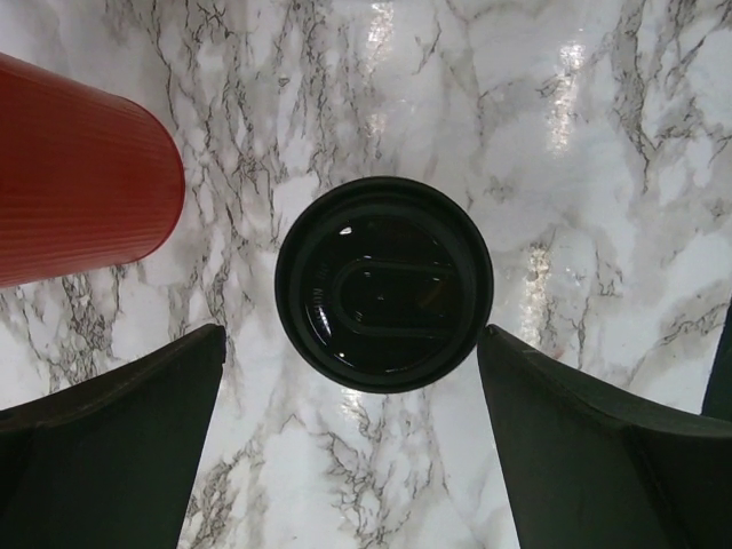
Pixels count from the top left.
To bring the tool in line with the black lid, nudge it right.
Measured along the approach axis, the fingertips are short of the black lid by 28 mm.
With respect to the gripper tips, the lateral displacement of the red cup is 118 mm left.
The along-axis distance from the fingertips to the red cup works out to 81 mm.
